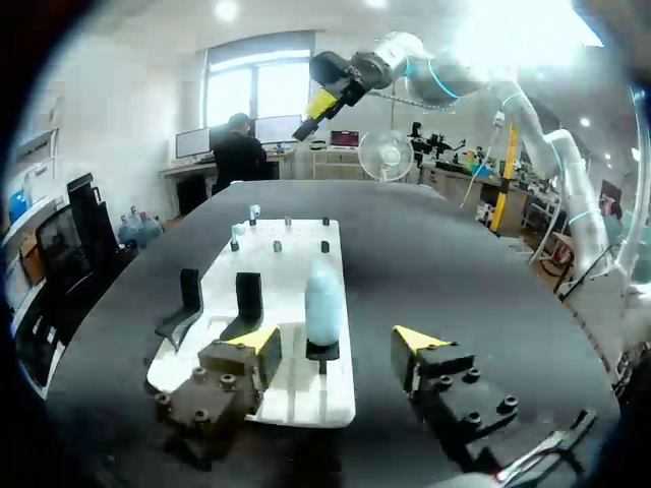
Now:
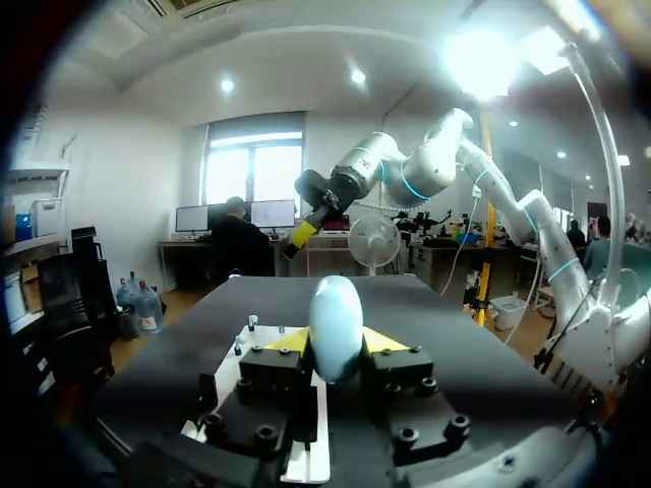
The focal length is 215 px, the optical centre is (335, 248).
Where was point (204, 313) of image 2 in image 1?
[201, 216]
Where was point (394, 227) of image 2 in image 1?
[407, 142]
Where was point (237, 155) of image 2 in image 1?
[239, 76]
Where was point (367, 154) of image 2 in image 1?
[391, 45]
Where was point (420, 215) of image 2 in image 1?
[434, 137]
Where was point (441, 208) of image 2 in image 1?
[456, 136]
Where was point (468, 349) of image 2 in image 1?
[498, 262]
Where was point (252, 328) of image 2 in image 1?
[254, 222]
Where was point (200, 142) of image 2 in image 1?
[199, 68]
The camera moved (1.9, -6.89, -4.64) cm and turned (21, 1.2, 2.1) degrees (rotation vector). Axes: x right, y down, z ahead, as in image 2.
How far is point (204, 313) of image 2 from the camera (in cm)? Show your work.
Same point in image 1: (201, 216)
Lens distortion: too large to triangulate
Depth by eye: about 42.3 cm
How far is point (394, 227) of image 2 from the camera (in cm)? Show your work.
Same point in image 1: (407, 142)
Lens distortion: too large to triangulate
Depth by eye: about 129.1 cm
